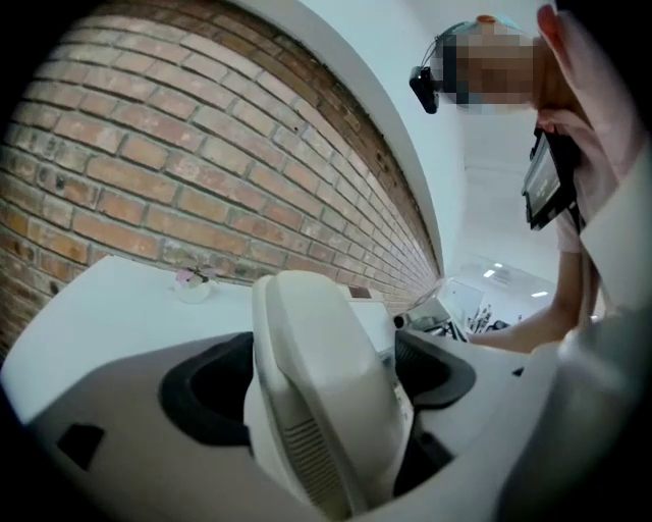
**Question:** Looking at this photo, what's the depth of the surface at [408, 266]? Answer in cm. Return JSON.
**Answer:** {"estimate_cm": 113.2}

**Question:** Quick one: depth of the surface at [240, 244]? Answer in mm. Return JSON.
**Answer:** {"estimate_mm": 333}

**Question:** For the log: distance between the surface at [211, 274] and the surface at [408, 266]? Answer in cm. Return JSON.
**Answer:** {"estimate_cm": 123.8}

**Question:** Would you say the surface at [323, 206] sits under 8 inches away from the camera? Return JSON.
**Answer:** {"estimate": false}

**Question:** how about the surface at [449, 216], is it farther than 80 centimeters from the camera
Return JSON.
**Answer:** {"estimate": true}

